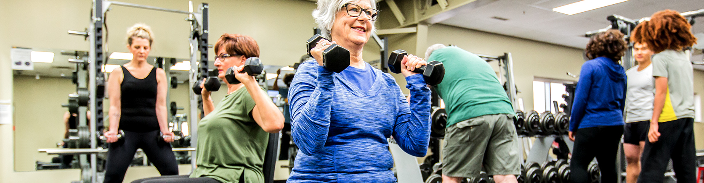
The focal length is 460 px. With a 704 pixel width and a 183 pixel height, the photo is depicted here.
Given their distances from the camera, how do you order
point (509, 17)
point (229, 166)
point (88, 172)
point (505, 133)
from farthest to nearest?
point (509, 17) > point (88, 172) > point (505, 133) > point (229, 166)

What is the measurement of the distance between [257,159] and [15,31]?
397cm

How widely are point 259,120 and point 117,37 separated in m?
3.94

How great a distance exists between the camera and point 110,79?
2592mm

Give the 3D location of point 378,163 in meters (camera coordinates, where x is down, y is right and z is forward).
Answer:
(0.17, 0.06, 1.10)

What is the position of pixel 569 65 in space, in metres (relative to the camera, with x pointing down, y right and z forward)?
(-0.52, 4.28, 9.17)

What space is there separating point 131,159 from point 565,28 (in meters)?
6.96

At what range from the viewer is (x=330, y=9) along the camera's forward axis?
116 centimetres

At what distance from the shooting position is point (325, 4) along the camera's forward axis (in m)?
1.18

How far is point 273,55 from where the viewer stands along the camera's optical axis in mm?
5729

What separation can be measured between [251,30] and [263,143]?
4.23 m

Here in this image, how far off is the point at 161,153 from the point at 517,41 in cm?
701

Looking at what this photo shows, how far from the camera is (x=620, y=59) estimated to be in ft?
8.83

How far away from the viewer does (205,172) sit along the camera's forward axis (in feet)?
4.95

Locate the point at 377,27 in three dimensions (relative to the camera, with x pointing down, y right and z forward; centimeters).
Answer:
(-97, 38, 688)

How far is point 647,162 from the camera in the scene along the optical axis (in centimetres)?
219

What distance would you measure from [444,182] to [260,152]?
0.93 meters

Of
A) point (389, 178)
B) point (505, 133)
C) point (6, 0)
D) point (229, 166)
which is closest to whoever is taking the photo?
point (389, 178)

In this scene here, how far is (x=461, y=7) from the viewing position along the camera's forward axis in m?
5.64

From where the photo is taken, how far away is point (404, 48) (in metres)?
6.49

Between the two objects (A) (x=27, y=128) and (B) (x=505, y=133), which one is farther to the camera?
(A) (x=27, y=128)

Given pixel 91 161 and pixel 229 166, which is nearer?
pixel 229 166
